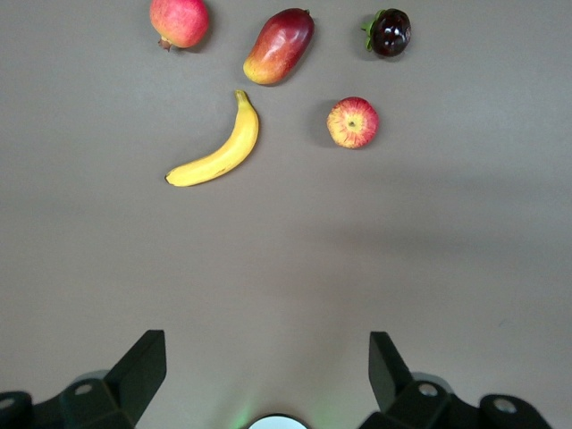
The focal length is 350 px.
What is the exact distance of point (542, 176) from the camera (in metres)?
0.559

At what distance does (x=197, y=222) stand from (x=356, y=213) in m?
0.278

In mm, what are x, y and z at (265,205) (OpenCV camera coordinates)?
(-40, -23, 599)

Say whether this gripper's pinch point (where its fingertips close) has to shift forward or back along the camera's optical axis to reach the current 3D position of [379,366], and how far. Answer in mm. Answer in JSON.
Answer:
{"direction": "back", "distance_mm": 30}

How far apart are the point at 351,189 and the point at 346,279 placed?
16.4 centimetres

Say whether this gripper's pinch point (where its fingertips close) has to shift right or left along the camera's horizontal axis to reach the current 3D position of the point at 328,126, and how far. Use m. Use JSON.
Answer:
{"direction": "right", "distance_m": 0.069}

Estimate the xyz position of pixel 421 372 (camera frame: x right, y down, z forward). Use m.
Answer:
(0.254, 0.295, 0.659)

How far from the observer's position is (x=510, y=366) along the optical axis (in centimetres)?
64.8

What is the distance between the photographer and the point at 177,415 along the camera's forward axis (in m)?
0.724

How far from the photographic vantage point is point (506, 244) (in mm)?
591

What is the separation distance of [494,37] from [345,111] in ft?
0.838

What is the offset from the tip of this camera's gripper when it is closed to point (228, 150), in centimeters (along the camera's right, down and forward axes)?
(-8.5, -16.9, 38.0)

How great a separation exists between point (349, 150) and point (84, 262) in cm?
52.7

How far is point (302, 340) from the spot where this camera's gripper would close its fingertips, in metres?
0.526

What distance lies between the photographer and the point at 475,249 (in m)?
0.597

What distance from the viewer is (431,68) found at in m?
0.530

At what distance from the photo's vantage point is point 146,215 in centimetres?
61.8

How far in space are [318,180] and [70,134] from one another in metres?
0.432

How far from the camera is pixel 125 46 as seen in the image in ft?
1.800

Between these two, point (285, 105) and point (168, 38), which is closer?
point (168, 38)

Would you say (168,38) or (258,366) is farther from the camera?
(258,366)

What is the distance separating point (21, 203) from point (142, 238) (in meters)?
0.229

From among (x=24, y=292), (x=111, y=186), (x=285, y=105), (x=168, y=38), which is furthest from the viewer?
(x=24, y=292)

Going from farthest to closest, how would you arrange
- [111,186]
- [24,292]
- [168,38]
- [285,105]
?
1. [24,292]
2. [111,186]
3. [285,105]
4. [168,38]

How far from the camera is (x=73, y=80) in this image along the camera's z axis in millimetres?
566

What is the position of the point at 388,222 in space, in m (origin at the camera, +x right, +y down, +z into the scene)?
(0.170, 0.006, 0.594)

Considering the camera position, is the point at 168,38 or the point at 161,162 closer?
the point at 168,38
